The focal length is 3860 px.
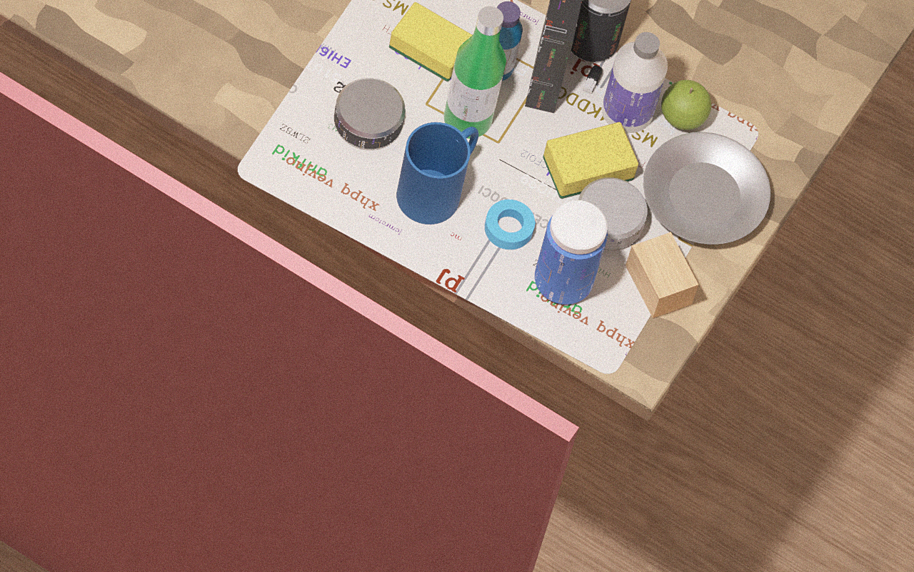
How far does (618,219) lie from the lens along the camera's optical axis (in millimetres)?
4643

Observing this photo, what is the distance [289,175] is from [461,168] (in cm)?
23.0

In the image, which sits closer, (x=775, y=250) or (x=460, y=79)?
(x=460, y=79)

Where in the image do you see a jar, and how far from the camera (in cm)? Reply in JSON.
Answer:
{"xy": [571, 252], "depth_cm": 450.7}

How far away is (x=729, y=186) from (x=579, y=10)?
297 millimetres

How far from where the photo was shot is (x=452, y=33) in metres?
4.74

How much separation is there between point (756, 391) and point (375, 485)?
1121 mm

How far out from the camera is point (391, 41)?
15.571 ft

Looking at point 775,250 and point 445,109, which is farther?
point 775,250

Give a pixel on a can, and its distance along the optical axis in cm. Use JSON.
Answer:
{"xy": [618, 209], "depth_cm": 464.9}

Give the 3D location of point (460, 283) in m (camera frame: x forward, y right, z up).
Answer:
(4.617, 0.005, 0.003)

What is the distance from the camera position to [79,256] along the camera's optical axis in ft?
14.04

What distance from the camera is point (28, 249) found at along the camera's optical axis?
4339 mm

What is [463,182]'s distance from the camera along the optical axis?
4606 millimetres

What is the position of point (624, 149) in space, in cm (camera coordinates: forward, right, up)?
(468.4, 20.3, 16.5)

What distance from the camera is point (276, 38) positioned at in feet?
15.59

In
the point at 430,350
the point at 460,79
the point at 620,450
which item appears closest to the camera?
the point at 430,350

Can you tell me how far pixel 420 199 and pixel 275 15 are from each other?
13.23 inches

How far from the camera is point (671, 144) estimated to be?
4721 millimetres
